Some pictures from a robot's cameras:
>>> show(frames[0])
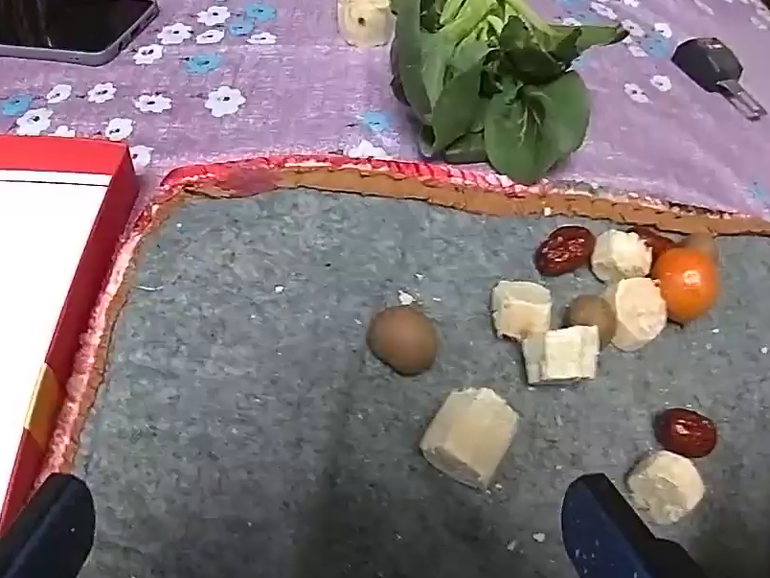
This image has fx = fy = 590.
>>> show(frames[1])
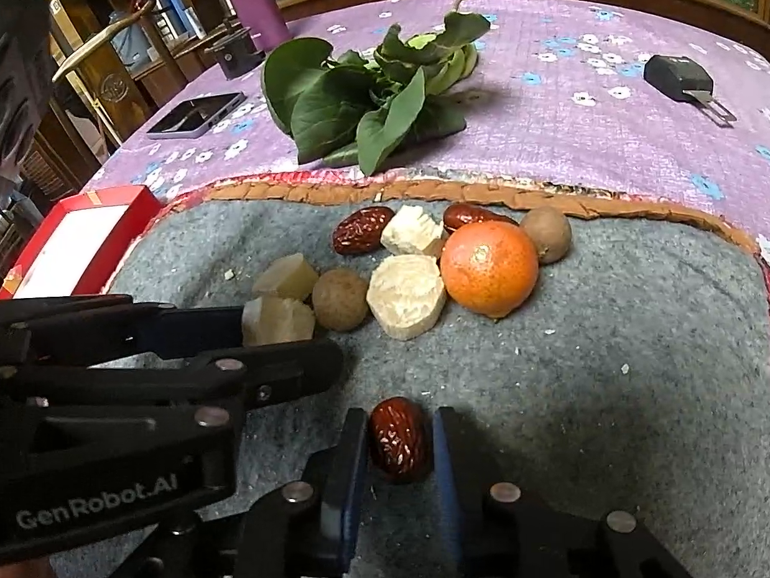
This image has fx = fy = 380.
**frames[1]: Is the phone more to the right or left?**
left

